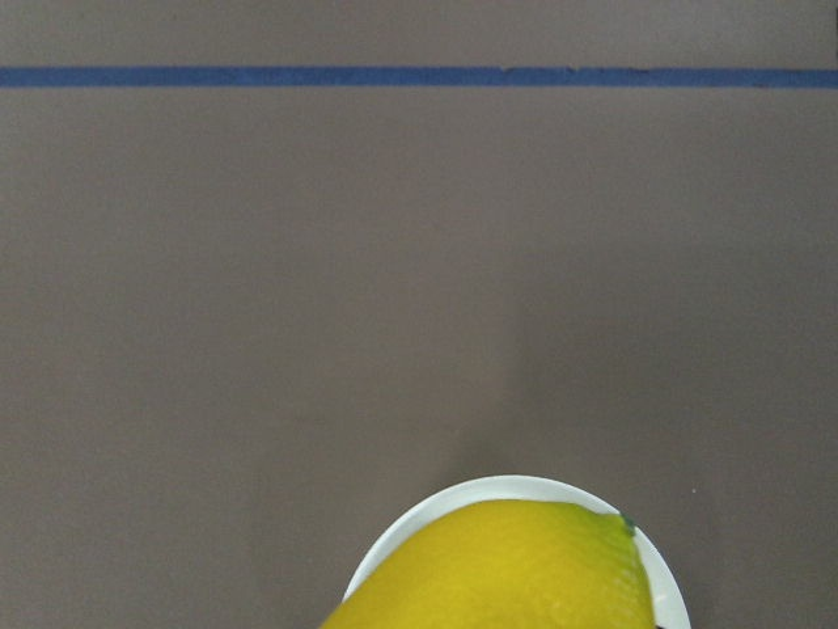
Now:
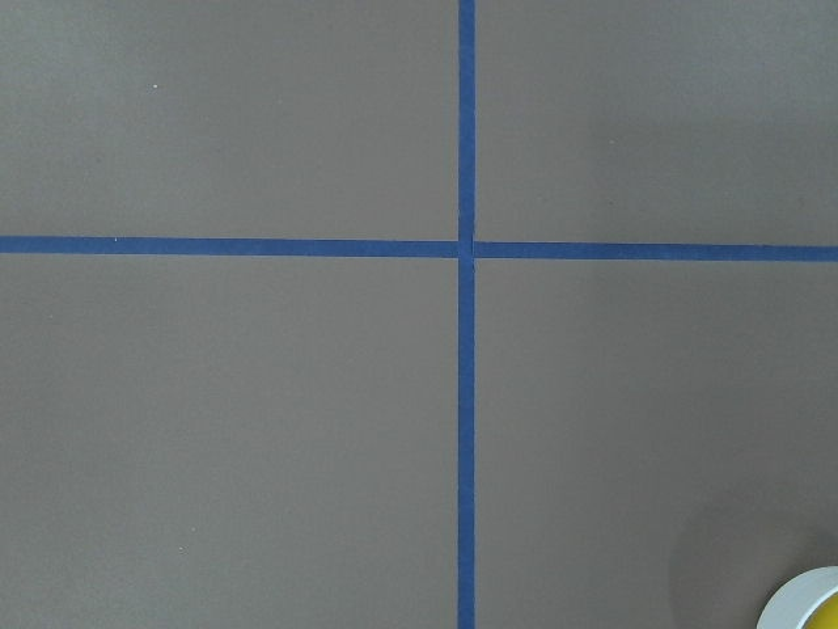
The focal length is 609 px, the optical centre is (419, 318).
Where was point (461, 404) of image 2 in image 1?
out of view
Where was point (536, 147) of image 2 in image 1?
out of view
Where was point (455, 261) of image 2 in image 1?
out of view
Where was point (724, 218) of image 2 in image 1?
[328, 30]
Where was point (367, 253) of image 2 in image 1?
out of view
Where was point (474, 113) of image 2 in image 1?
out of view
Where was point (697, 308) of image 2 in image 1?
[288, 147]
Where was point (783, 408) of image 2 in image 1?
[409, 279]
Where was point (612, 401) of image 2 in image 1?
[162, 274]
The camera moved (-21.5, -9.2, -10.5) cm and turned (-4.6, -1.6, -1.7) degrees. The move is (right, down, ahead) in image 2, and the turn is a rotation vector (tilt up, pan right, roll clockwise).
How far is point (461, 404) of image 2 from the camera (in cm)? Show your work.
Same point in image 1: out of view, so can't triangulate
Depth ≈ 36.0 cm
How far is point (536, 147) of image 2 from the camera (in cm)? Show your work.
Same point in image 1: out of view, so can't triangulate
Depth ≈ 36.9 cm
